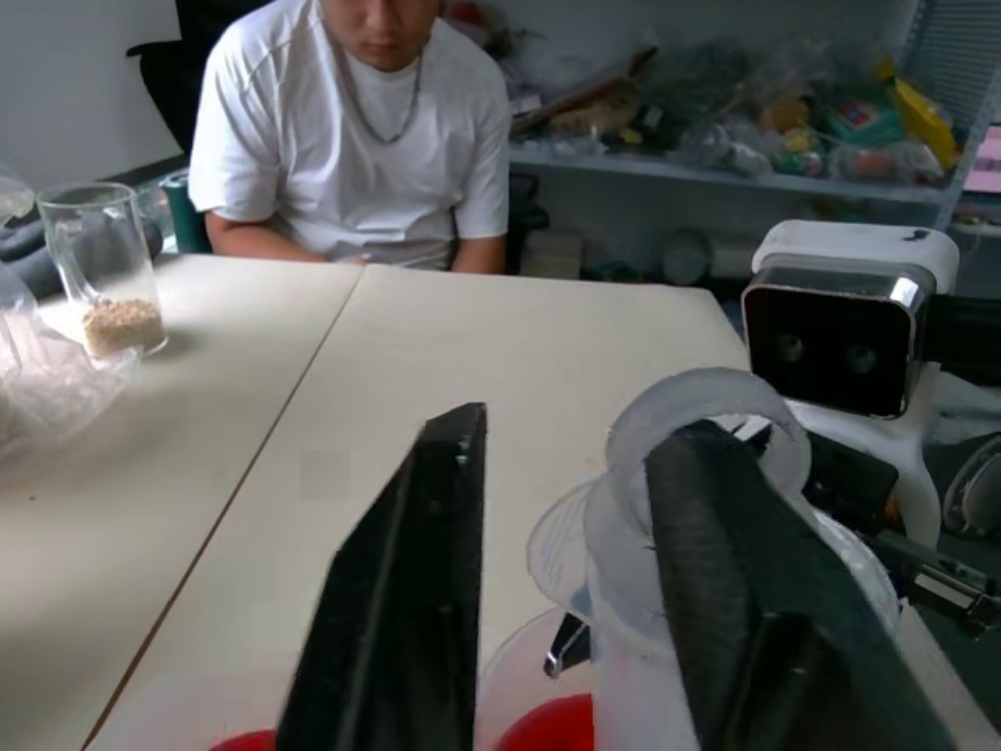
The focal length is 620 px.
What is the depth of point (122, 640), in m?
0.28
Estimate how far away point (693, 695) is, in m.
0.07
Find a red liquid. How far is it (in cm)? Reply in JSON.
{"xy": [560, 726], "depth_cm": 19.6}
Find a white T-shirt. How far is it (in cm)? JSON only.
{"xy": [287, 155], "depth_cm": 87.0}
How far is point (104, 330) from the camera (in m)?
0.46
